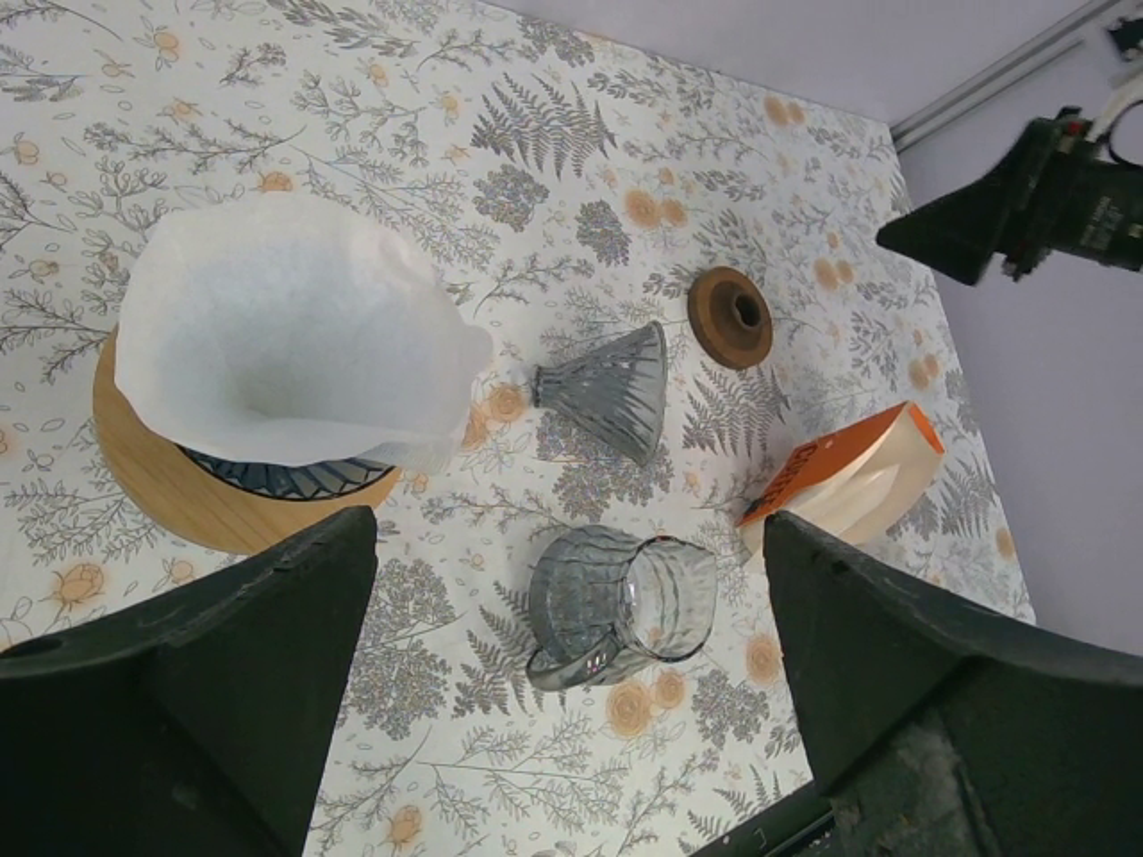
(1) To grasp the white paper coffee filter, what opening width is needed? Give it in cm. Reply in plain English.
Solution: Width-wise, the white paper coffee filter comes in at 11.2 cm.
(2) From this vantage point, how far off is the white paper coffee filter? Give it in cm. Reply in plain English.
Solution: From where the picture was taken, the white paper coffee filter is about 25.7 cm away.
